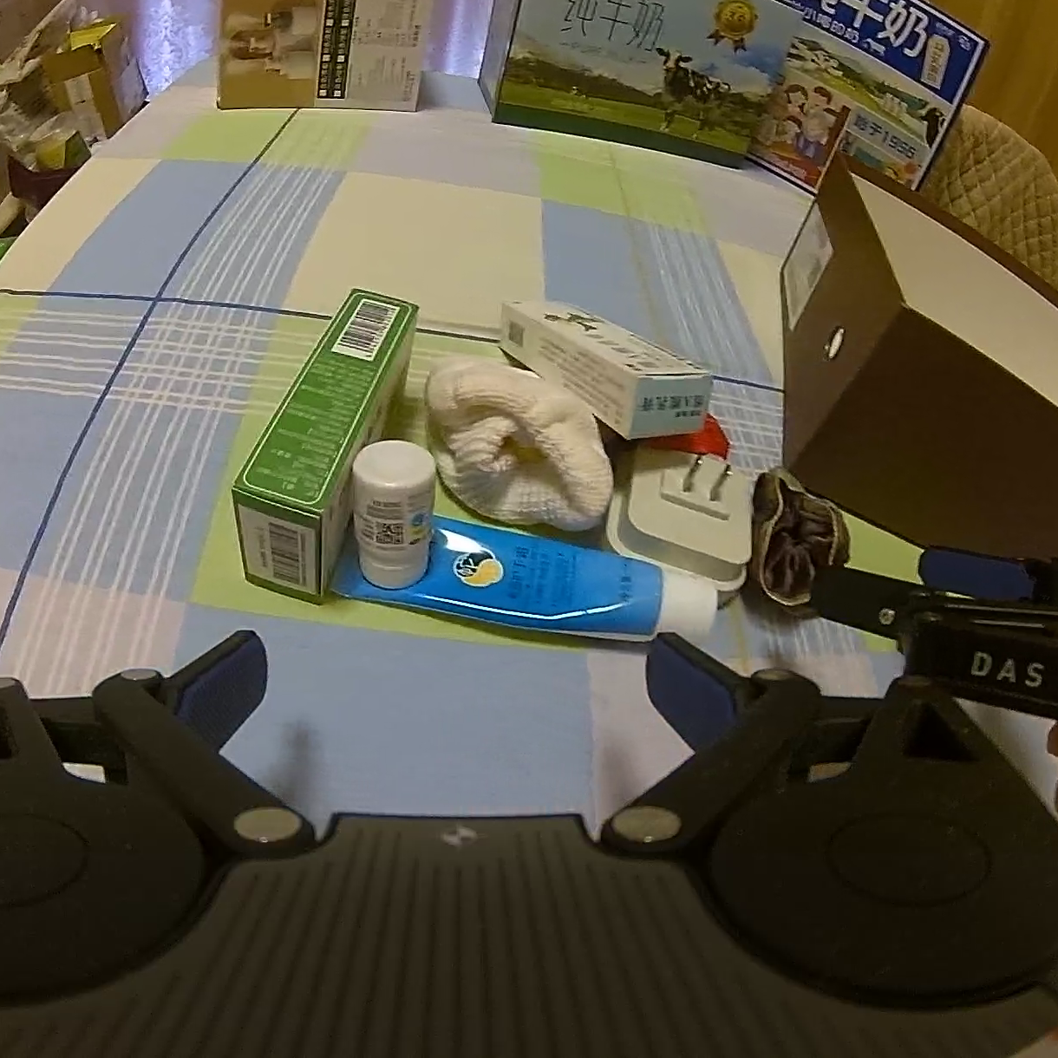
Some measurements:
Q: If only the left half of the picture were blacked out, would the green carton at 290,492 be mostly blacked out too?
A: yes
Q: If you were moving the green carton at 290,492 instead, would you move it right or left, as the camera sees it, to put it dead centre?
A: right
